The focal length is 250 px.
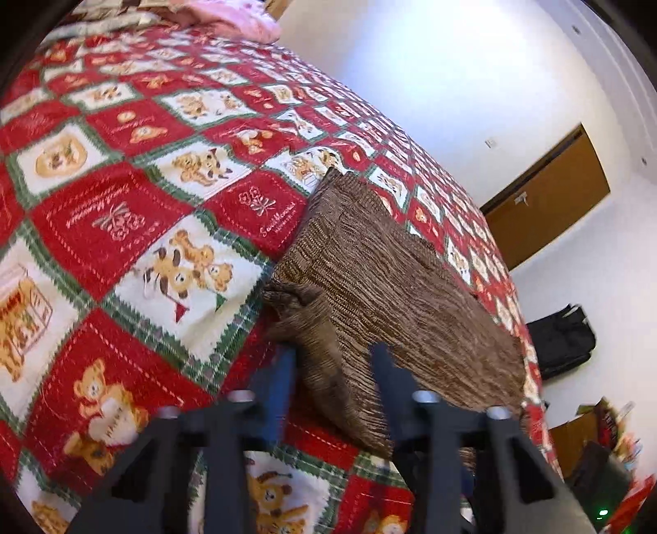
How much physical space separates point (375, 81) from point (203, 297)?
2.26m

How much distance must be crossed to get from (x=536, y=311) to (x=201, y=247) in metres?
2.68

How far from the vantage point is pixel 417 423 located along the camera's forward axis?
0.225 feet

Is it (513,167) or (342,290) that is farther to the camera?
(513,167)

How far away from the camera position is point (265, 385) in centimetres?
8.6

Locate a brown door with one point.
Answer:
(546,197)

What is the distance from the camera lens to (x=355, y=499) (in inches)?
4.45

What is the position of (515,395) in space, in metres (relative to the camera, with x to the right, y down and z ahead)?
(0.279, 0.170, 0.279)

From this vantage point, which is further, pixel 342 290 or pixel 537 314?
pixel 537 314

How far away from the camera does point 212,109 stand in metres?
0.24

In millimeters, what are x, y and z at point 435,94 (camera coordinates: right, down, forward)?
(864, -1561, 1530)

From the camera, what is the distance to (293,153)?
27.6cm

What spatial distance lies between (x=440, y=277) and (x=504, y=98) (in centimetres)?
231.8

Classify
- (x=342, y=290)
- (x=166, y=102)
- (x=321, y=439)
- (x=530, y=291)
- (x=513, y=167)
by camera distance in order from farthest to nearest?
(x=530, y=291)
(x=513, y=167)
(x=166, y=102)
(x=342, y=290)
(x=321, y=439)

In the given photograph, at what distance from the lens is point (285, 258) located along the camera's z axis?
148 mm

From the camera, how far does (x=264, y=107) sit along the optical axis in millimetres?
324

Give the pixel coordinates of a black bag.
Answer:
[563, 333]

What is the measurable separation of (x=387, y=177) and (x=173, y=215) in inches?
14.38

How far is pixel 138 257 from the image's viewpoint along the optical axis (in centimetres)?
11.2
